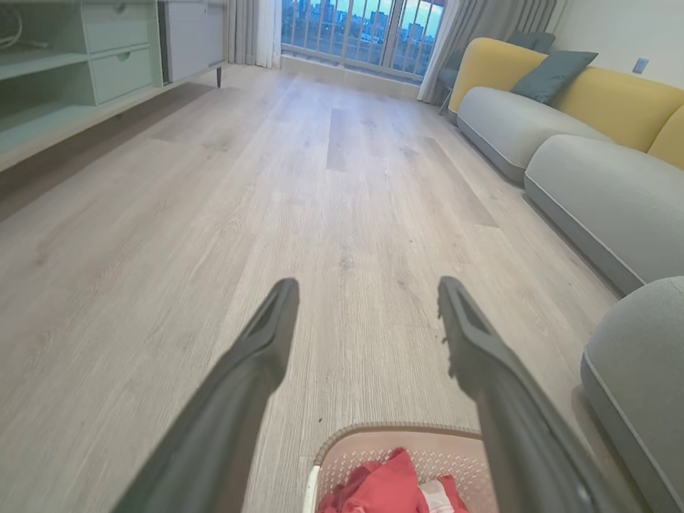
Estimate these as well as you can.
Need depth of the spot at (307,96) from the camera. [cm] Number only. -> 272
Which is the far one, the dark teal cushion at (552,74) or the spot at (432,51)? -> spot at (432,51)
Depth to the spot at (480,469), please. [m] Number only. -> 0.50
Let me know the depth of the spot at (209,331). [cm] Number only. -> 76
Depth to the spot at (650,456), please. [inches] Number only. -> 20
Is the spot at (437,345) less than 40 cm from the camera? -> nope
